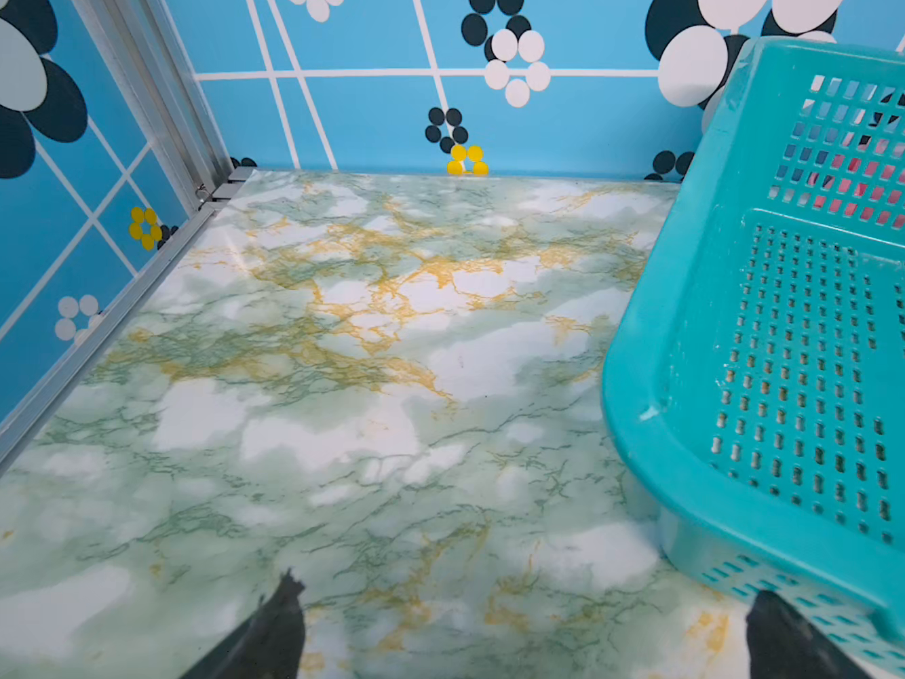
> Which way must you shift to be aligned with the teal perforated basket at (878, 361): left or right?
Right
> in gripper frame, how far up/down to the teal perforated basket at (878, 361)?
Down by 3.2 cm
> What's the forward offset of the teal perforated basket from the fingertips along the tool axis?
16.8 cm
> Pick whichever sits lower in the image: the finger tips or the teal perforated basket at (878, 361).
The finger tips
